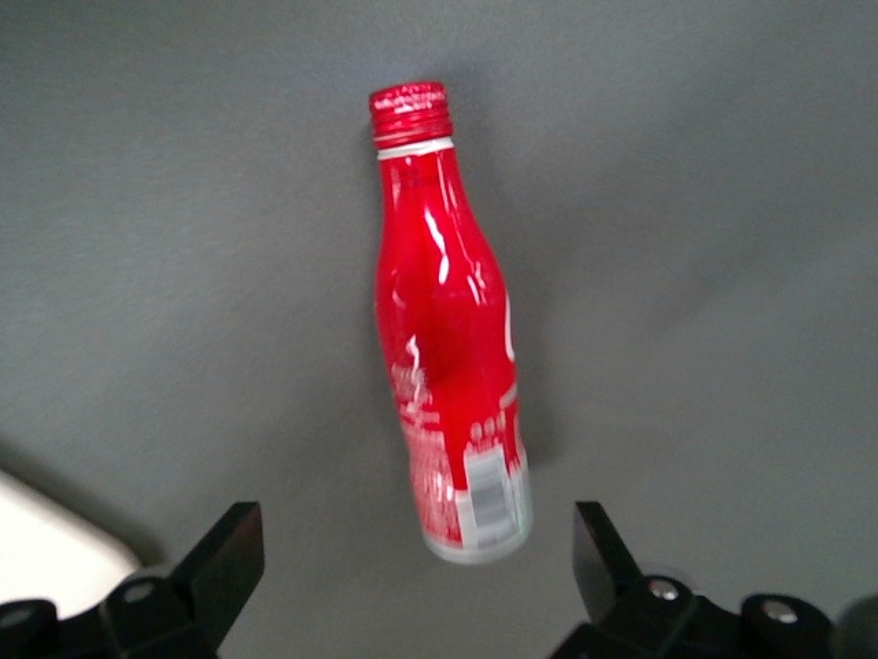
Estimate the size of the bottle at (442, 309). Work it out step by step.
True size ≈ 17.5 cm
Endpoints: (417, 83), (471, 563)
Size in the image = sqrt((471 - 417)^2 + (563 - 83)^2) = 483 px
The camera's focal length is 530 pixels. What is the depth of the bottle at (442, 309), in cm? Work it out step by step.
Depth = focal length * true size / size in the image = 530 * 17.5 / 483 = 19.2 cm
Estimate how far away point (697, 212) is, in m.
0.226
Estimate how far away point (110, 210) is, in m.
0.203
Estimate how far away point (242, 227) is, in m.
0.210
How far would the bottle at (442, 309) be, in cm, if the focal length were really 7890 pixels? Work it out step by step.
Depth = focal length * true size / size in the image = 7890 * 17.5 / 483 = 285.9 cm
